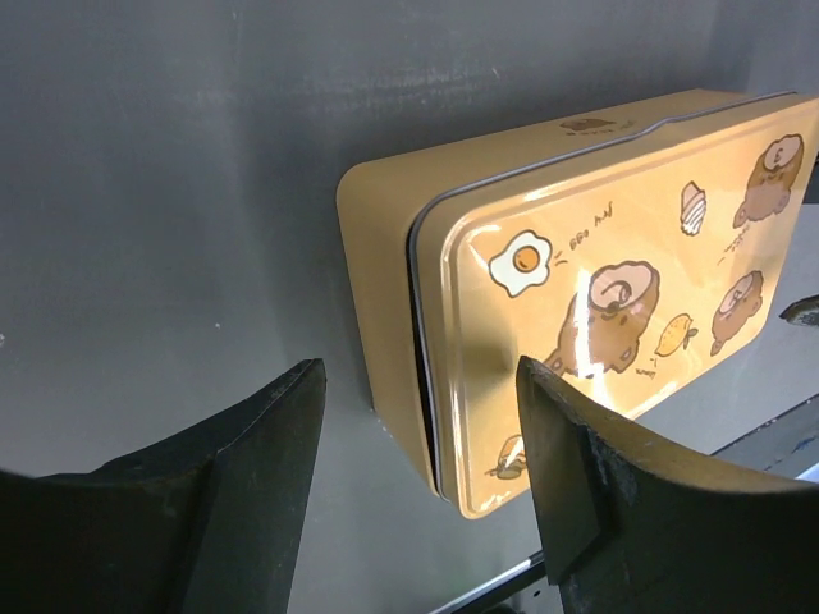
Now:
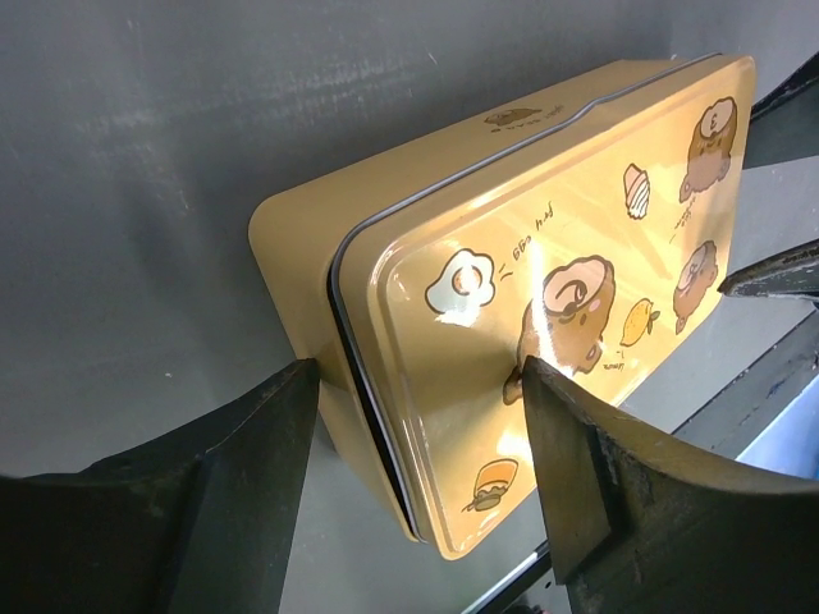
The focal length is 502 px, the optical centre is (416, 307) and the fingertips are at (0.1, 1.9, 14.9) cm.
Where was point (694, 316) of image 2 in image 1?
[731, 342]
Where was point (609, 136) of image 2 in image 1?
[674, 152]
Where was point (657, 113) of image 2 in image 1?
[723, 138]
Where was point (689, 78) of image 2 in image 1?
[760, 111]
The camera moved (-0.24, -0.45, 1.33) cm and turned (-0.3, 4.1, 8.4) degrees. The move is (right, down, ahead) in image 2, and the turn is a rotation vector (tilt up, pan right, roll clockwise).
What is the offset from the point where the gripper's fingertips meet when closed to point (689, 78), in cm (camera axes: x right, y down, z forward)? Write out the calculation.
Same point in image 1: (760, 111)
Lens distortion: small
Without the rotation = (760, 111) rotated by (0.3, -4.1, -8.4) degrees = (680, 73)
Parallax in x = 680 − 689 = -9 px, too small to triangulate
Depth ≈ 17.0 cm
Right of the camera ≈ 9.4 cm
Down from the camera ≈ -7.9 cm
From the fingertips = (right, down, depth) − fingertips = (9.4, -7.9, 17.0) − (0.1, 1.9, 14.9) = (9.3, -9.8, 2.1) cm
Would the fingertips close on that exact spot? no
